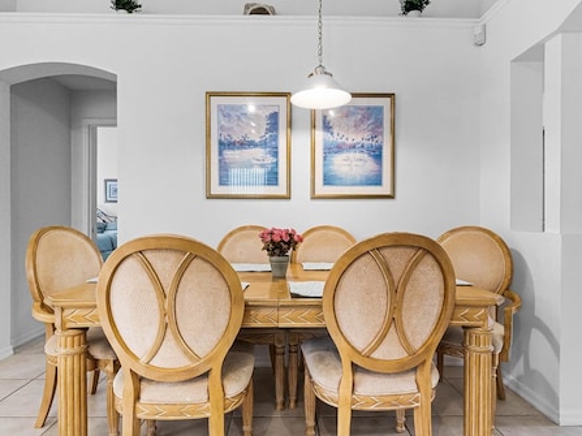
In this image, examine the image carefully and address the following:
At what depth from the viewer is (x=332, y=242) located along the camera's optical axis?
2.92 metres

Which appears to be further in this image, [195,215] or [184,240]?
[195,215]

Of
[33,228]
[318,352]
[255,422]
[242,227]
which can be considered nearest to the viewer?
[318,352]

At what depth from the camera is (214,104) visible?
310 cm

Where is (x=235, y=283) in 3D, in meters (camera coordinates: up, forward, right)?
(-0.23, 1.45, -0.20)

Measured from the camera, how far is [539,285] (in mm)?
2380

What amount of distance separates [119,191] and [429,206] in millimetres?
2331

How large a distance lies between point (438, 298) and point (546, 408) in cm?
139

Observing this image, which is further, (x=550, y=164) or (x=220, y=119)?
(x=220, y=119)

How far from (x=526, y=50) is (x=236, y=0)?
2.28m

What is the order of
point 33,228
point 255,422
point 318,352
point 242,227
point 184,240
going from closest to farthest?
point 184,240
point 318,352
point 255,422
point 242,227
point 33,228

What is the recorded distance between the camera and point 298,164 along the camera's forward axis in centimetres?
313

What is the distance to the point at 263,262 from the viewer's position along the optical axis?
289cm

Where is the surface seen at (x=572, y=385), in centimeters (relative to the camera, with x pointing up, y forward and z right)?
(-89, 219, 149)

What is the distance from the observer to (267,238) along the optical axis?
210 centimetres

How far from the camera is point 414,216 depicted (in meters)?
3.15

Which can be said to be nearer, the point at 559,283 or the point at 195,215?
the point at 559,283

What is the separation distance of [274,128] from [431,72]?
1.27 m

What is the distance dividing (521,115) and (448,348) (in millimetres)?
1646

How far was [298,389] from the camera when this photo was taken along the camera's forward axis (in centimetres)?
266

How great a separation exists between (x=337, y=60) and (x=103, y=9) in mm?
2031

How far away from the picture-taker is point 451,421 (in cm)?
221

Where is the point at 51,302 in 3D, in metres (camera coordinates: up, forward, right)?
(-0.32, 1.58, -0.91)
